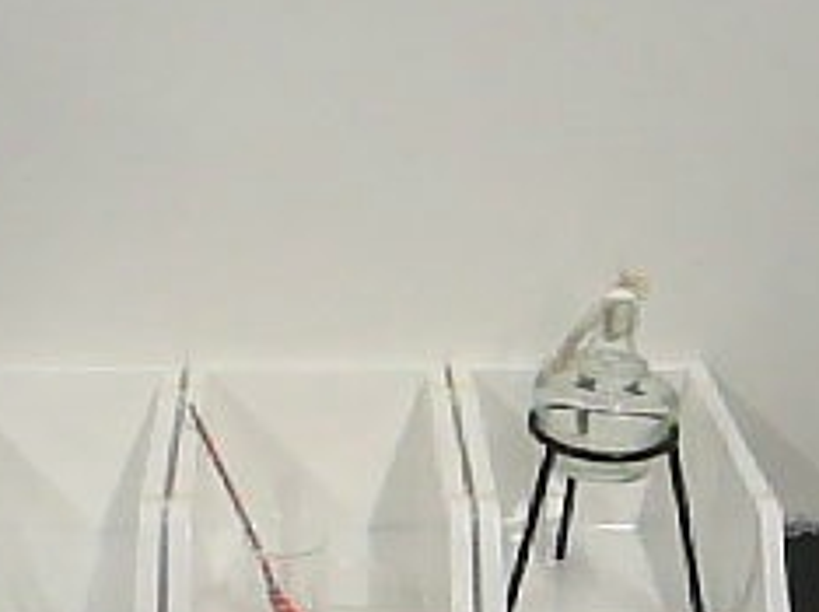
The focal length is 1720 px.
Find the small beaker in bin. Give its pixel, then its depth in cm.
(253, 603), 98.7 cm
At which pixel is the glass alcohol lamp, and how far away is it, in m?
(603, 410), 0.937 m
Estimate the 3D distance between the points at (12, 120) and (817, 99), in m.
0.455
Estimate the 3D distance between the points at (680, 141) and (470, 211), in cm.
12.6
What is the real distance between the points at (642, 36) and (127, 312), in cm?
33.7
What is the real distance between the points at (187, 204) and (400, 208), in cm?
12.4
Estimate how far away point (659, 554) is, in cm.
104.5
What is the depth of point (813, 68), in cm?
96.8
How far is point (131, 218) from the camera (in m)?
0.999
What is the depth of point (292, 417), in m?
1.039
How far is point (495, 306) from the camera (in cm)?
102.0
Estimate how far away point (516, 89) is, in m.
0.969
